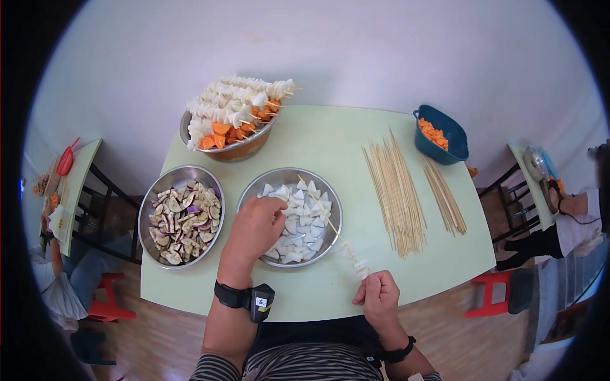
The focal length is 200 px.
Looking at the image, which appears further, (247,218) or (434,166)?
(434,166)

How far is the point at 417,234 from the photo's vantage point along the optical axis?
1.370ft

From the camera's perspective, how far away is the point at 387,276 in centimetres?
29.9

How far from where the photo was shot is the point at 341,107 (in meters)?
0.540

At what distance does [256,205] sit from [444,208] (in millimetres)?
479

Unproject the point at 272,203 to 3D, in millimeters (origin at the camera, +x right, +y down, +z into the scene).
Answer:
(-77, 26, 319)

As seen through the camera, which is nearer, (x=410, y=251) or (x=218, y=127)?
(x=218, y=127)

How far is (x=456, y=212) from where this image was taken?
0.452 meters

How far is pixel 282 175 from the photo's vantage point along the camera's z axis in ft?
1.479

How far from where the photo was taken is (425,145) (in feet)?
1.661

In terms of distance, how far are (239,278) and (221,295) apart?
0.047 metres

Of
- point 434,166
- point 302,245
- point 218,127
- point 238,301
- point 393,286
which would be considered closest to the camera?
point 238,301

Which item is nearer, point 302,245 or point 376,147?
point 302,245

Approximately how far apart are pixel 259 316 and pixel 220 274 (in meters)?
0.095

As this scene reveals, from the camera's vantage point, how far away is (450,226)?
1.432ft

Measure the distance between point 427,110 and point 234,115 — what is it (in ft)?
1.962

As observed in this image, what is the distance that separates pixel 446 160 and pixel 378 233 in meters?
0.304

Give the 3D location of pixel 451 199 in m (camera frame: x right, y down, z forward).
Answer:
(0.386, 0.034, 0.472)

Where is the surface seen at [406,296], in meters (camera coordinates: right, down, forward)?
(0.226, 0.276, 0.408)

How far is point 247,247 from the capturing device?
267mm

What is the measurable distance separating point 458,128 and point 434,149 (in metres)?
0.171

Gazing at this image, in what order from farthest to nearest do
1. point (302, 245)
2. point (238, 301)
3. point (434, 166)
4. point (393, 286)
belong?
point (434, 166), point (302, 245), point (393, 286), point (238, 301)

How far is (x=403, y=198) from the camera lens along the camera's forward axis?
0.457 m
